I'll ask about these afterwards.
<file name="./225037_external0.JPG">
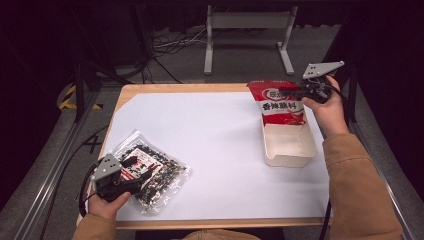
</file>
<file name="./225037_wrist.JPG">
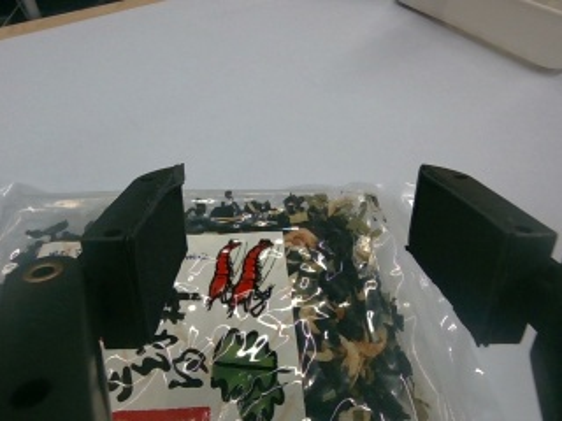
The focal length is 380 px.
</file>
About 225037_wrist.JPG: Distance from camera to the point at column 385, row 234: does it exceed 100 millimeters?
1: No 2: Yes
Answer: 2
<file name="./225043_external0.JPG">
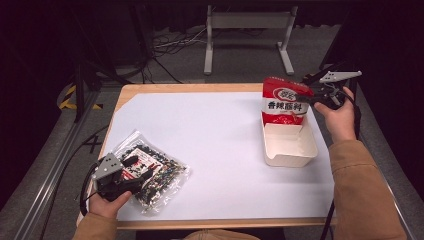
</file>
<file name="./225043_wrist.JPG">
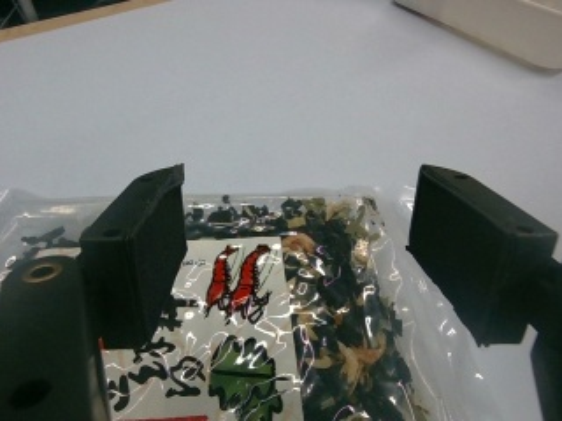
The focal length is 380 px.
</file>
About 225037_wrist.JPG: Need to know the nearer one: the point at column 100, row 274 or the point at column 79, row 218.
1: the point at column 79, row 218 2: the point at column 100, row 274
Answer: 2
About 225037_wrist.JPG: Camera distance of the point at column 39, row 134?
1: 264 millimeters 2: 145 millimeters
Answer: 1
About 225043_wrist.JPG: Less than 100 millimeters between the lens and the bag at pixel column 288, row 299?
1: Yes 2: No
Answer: 2
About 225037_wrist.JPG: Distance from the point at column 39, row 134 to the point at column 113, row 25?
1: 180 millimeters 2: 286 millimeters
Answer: 1
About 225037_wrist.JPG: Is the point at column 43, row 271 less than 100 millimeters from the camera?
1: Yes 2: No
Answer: 1
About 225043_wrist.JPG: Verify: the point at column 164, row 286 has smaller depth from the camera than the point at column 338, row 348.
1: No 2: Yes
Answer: 2
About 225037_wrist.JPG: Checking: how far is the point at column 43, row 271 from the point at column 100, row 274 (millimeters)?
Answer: 11 millimeters.
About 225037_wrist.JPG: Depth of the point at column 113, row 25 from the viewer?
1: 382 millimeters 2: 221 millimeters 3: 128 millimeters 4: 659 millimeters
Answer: 1
